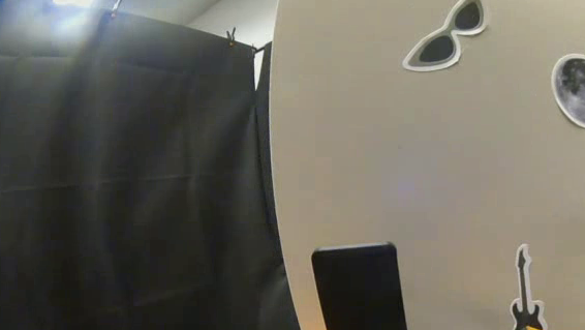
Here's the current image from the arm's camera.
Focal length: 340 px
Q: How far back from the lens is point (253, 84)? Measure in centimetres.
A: 128.4 cm
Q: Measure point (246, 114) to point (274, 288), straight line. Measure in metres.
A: 0.683 m
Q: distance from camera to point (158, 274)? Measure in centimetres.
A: 84.6 cm
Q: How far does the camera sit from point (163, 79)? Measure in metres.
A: 1.000 m
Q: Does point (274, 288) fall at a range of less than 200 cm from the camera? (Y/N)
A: Y
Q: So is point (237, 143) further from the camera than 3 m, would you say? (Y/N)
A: N
